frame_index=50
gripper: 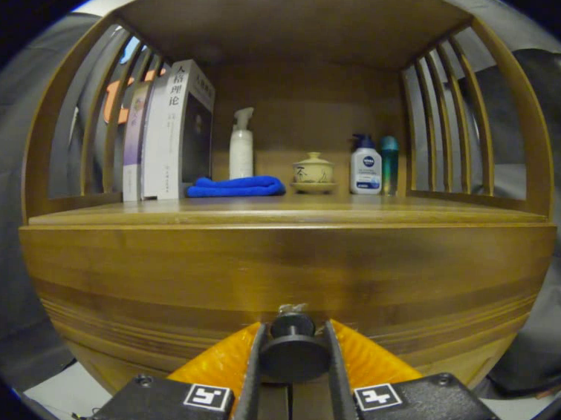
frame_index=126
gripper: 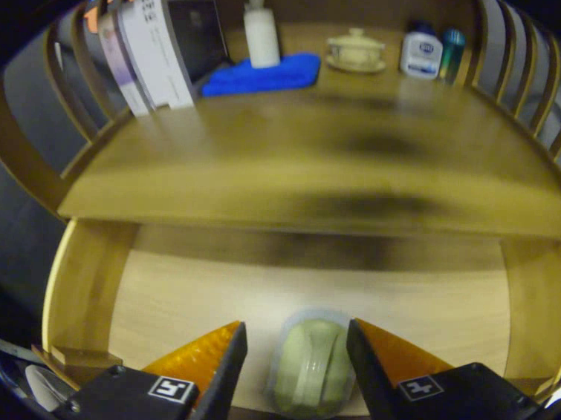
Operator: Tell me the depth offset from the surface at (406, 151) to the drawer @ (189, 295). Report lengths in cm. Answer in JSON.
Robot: {"value_cm": 7.7}
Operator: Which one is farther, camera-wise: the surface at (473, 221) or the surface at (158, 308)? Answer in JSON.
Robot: {"value": "surface at (158, 308)"}
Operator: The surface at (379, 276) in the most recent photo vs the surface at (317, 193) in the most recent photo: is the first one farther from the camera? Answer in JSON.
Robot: {"value": true}
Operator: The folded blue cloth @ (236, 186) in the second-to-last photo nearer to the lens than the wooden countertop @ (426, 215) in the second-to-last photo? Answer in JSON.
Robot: {"value": false}
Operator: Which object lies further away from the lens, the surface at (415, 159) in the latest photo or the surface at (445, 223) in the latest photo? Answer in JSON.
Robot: {"value": "surface at (415, 159) in the latest photo"}
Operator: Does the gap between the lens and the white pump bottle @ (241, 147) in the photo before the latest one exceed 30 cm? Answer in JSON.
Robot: {"value": true}
